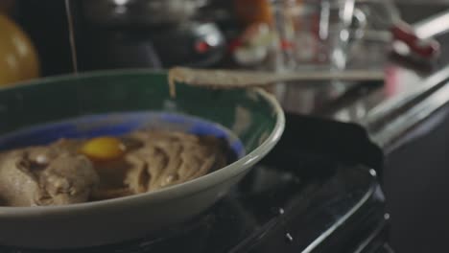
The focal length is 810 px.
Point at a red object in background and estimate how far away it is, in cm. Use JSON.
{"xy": [415, 41], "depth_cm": 131.7}
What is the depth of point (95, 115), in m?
1.016
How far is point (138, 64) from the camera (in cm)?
111.9
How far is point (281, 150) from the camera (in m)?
1.059
